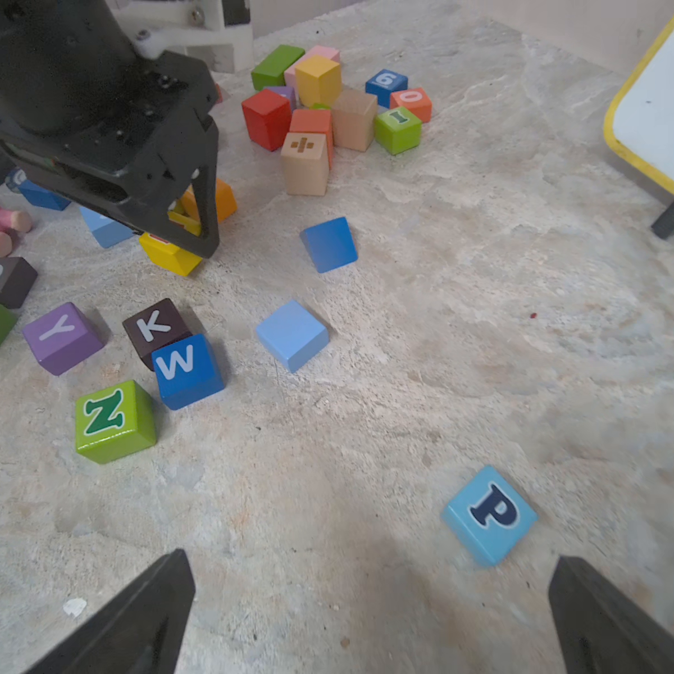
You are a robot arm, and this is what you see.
end effector advance needed to reach the blue block at pixel (488, 515):
57 mm
the blue block at pixel (488, 515) side relative to gripper (left/right):
right
